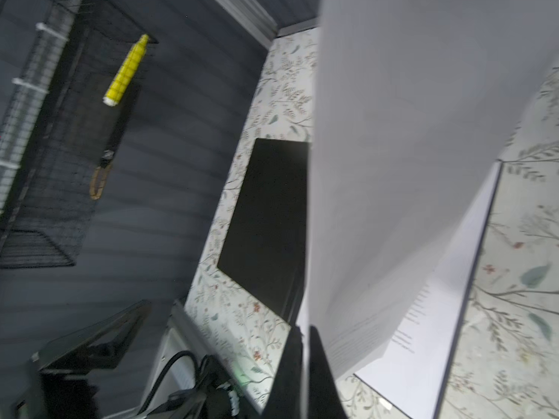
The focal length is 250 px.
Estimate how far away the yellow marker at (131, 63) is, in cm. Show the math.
Actual size ≈ 12.0 cm
Endpoints: (108, 105), (147, 35)
Apparent size = √((147 - 108)² + (105 - 35)²) = 80 px
Depth = focal length · actual size / apparent size = 250 · 12.0 / 80 = 37.5 cm
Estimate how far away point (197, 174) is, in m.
0.656
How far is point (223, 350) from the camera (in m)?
0.525
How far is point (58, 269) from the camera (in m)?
0.499
